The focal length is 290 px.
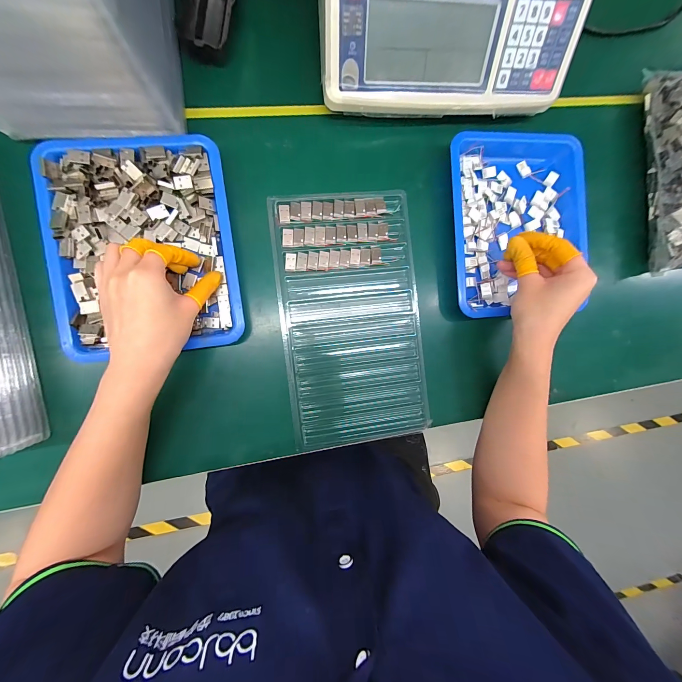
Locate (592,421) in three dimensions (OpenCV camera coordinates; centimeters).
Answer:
(126.5, 40.7, 144.5)

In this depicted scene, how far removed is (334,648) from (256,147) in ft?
1.415

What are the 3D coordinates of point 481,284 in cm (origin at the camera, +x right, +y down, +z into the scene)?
(17.7, -7.1, 36.0)

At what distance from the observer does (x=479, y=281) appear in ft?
1.171

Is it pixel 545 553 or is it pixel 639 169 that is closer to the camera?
pixel 545 553

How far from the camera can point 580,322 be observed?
1.352 feet

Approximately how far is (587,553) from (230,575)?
2266mm

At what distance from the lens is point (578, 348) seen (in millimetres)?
417

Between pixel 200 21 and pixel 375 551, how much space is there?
54.0cm

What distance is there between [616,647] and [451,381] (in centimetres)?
23.6

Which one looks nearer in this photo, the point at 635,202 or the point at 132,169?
the point at 132,169

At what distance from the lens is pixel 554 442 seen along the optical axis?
1.253 meters

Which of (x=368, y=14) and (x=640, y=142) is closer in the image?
(x=368, y=14)

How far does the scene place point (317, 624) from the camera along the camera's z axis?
17.1 cm

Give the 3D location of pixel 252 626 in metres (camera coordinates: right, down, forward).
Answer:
(-0.055, 0.176, 0.177)

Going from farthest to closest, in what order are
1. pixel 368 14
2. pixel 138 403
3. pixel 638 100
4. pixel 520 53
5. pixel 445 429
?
pixel 445 429, pixel 638 100, pixel 520 53, pixel 368 14, pixel 138 403

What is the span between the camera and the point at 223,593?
20.1 cm

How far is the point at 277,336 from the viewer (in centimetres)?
33.4

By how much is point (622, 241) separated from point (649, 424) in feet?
4.833

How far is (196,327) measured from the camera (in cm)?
31.1

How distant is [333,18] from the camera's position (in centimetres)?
26.9

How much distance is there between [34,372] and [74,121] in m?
0.250

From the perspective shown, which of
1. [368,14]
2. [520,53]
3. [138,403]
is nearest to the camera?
[138,403]
